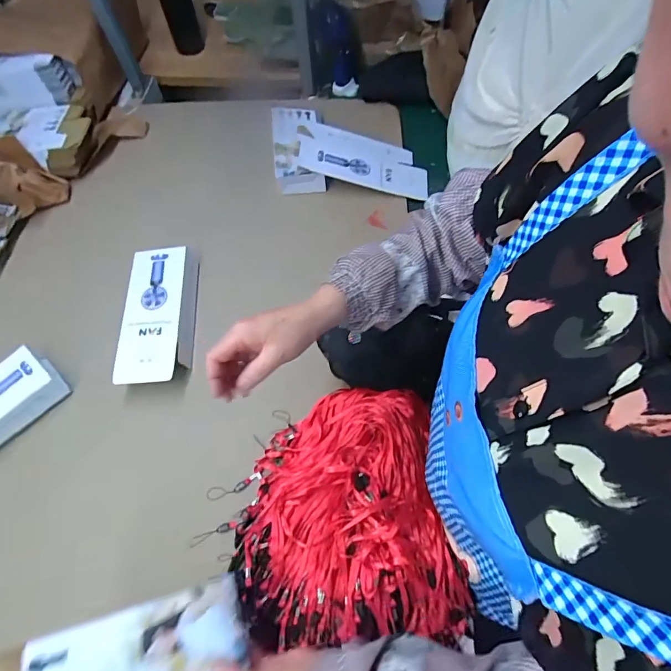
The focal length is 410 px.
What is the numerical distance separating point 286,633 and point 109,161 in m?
0.975

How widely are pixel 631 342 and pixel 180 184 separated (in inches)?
41.23

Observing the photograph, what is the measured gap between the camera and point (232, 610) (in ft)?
1.433

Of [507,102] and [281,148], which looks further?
[281,148]

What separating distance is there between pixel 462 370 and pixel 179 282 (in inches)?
21.34

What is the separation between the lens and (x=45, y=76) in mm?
851

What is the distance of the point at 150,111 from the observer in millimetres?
972

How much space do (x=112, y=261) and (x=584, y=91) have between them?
1058 millimetres

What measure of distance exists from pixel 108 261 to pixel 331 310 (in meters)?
0.865

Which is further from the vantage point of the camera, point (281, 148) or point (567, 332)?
point (281, 148)

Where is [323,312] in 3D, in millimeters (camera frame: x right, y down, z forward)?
(-12, -23, 402)

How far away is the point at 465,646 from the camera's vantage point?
518 millimetres

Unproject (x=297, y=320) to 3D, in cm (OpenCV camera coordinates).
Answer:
(-3.7, -1.4, 39.4)

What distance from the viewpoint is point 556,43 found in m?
0.520

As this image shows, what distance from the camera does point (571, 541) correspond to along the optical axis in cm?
22.4

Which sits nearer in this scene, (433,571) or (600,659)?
(600,659)

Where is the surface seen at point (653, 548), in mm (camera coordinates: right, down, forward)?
(146, 98, 187)

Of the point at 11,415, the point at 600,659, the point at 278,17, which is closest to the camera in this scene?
the point at 600,659

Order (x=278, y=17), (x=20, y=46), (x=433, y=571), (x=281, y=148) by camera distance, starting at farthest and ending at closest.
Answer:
1. (x=278, y=17)
2. (x=20, y=46)
3. (x=281, y=148)
4. (x=433, y=571)

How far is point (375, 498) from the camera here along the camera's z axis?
0.553 metres

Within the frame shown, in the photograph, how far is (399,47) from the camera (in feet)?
3.263

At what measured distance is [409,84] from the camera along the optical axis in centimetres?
90.9

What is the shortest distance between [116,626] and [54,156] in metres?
0.862
